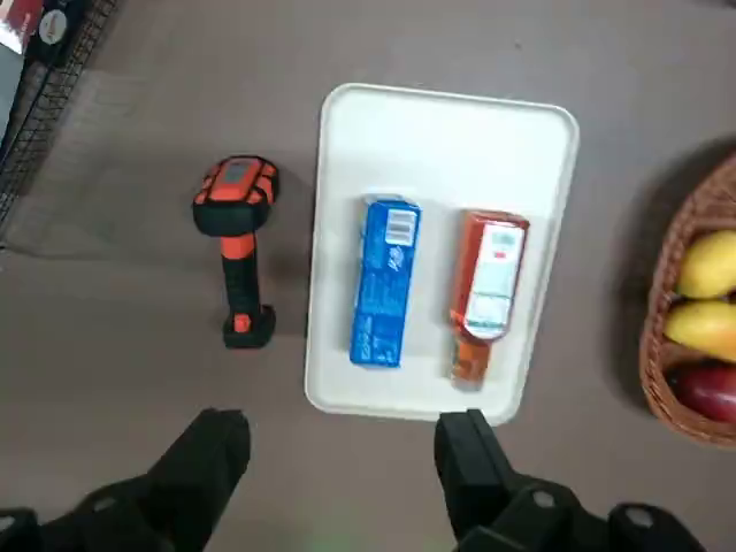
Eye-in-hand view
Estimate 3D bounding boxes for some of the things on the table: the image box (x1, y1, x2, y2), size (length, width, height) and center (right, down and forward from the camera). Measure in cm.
orange black power drill: [192, 155, 279, 348], [18.4, 6.4, 10.0], [-12.0, -2.5, 45.1] cm

